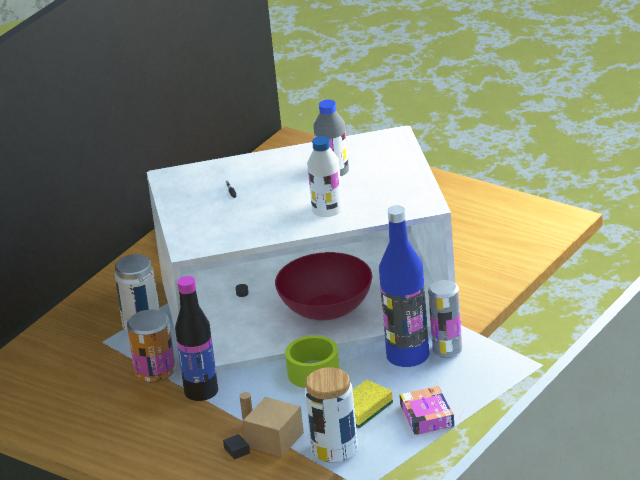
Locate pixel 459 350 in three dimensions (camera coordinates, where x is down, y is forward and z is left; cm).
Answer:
(19.3, 428.9, -24.4)

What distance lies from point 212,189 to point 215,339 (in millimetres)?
268

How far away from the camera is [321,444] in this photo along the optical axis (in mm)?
4046

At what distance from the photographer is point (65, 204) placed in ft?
14.81

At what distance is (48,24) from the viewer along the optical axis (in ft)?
14.25

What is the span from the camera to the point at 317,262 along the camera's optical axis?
4.48 m

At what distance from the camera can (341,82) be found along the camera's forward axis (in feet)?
23.06

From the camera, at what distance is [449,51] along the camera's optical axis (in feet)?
23.39

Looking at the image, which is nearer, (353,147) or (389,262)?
(389,262)

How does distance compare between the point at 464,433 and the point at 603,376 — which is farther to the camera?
the point at 464,433

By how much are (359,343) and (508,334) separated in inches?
63.31

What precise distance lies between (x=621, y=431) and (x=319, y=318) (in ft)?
1.86

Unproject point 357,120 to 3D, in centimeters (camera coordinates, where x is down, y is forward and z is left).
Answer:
(-33.3, 683.6, -10.5)

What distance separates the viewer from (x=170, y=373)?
4307 mm

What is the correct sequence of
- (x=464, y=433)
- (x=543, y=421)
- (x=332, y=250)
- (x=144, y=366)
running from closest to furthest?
(x=543, y=421) < (x=144, y=366) < (x=332, y=250) < (x=464, y=433)

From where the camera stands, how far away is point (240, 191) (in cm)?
435.7

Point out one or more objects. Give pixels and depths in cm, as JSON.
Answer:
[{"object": "sponge", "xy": [370, 401], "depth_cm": 415.8}]

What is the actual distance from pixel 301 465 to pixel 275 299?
1.583 feet
